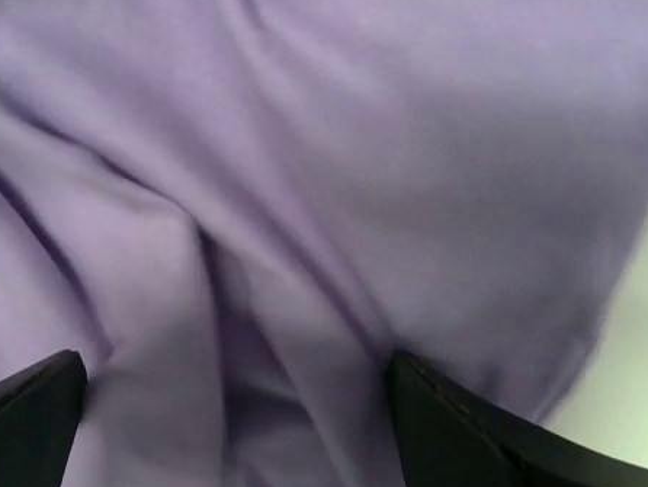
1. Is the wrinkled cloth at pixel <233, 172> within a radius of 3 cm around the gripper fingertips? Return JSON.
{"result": false}
